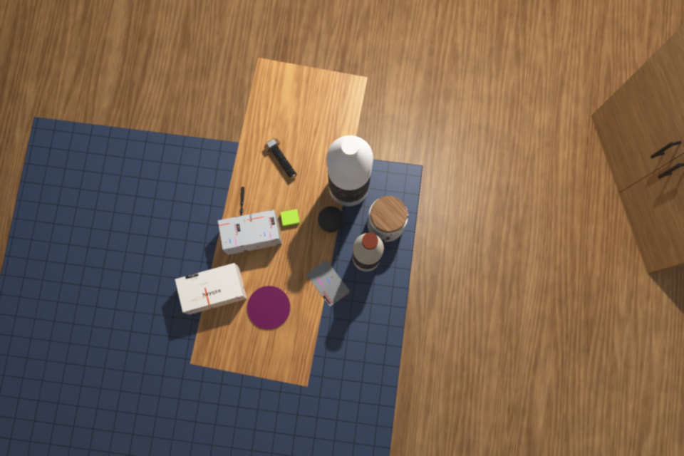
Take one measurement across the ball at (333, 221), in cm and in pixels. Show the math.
Actual span ≈ 5.6 cm
Edge pixels: (321, 210), (340, 228)
Span in the image = √((340 − 321)² + (228 − 210)²) = 26 px
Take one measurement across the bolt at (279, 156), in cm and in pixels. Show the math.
Actual span ≈ 9.6 cm
Edge pixels: (269, 140), (293, 177)
Span in the image = √((293 − 269)² + (177 − 140)²) = 44 px
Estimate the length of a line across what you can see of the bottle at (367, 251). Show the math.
Actual span ≈ 5.8 cm
Edge pixels: (353, 251), (382, 251)
Span in the image = 382 − 353 = 29 px
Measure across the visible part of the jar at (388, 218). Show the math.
Actual span ≈ 7.9 cm
Edge pixels: (369, 210), (405, 226)
Span in the image = √((405 − 369)² + (226 − 210)²) = 39 px
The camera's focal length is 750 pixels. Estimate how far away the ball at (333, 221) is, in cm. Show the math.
Depth = focal length × actual span ÷ span in the image = 750 × 5.6 ÷ 26 = 161.5 cm
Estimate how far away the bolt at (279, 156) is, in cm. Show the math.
Depth = focal length × actual span ÷ span in the image = 750 × 9.6 ÷ 44 = 163.6 cm
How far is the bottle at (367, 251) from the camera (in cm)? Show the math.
Depth = focal length × actual span ÷ span in the image = 750 × 5.8 ÷ 29 = 150.0 cm
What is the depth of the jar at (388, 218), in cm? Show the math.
Depth = focal length × actual span ÷ span in the image = 750 × 7.9 ÷ 39 = 151.9 cm
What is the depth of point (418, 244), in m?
2.433
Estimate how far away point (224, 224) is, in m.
1.545
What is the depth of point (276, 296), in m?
1.590
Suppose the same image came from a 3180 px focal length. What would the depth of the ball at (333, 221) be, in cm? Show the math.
Depth = focal length × actual span ÷ span in the image = 3180 × 5.6 ÷ 26 = 684.9 cm
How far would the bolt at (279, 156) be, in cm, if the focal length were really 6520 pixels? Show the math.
Depth = focal length × actual span ÷ span in the image = 6520 × 9.6 ÷ 44 = 1422.5 cm
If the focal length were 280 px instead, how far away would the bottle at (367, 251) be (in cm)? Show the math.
Depth = focal length × actual span ÷ span in the image = 280 × 5.8 ÷ 29 = 56.0 cm
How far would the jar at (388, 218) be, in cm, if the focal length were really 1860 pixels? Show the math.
Depth = focal length × actual span ÷ span in the image = 1860 × 7.9 ÷ 39 = 376.8 cm
